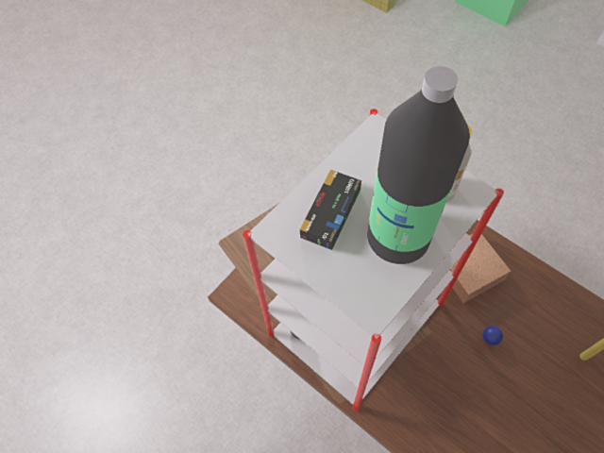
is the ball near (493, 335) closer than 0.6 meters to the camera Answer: no
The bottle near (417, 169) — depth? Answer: 0.568 meters
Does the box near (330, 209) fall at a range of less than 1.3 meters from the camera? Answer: yes
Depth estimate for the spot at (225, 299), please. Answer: 1.235 meters
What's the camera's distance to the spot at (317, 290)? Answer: 0.751 meters
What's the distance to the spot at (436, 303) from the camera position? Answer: 1.211 meters
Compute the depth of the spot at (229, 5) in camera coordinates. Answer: 2.571 meters
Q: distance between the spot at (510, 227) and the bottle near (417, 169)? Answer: 1.552 meters
